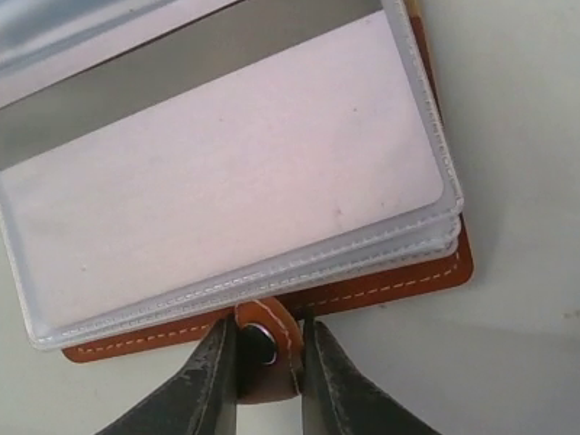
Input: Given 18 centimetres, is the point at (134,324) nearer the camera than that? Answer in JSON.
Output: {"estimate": true}
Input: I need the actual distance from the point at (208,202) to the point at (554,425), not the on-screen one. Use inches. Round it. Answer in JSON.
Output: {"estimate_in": 4}
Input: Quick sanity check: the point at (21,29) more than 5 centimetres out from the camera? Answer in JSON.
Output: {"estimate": true}
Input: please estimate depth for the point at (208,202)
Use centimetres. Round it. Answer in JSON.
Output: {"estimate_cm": 13}
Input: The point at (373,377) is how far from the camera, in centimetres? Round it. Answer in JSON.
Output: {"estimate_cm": 16}
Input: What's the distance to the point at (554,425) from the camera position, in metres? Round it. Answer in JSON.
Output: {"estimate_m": 0.16}
